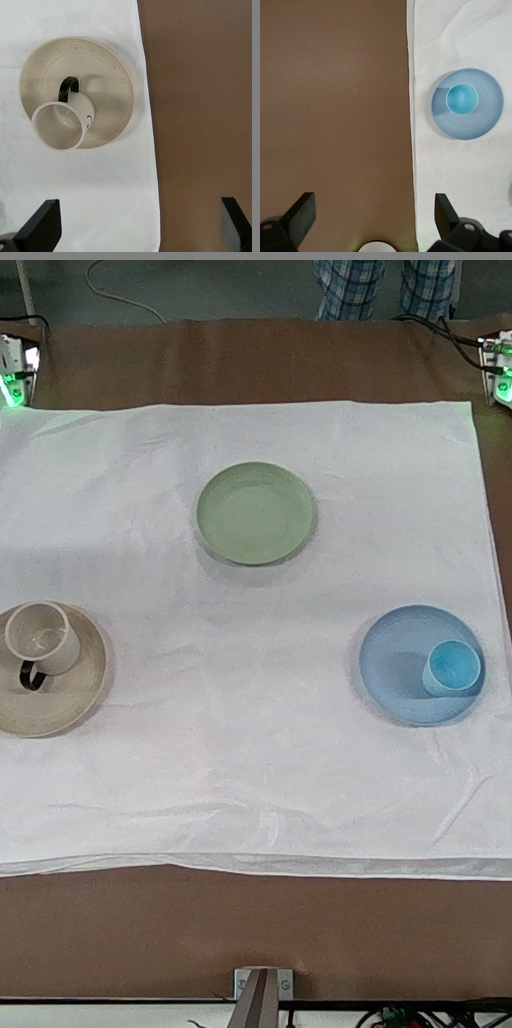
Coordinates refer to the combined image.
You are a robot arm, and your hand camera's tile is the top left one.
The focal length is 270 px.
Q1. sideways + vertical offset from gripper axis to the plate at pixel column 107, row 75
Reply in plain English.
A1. Relative to where the gripper currently aims, the plate at pixel column 107, row 75 lies 8.7 centimetres to the left and 7.3 centimetres up.

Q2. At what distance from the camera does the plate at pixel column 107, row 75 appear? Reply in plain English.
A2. In camera coordinates, the plate at pixel column 107, row 75 has a depth of 53.9 centimetres.

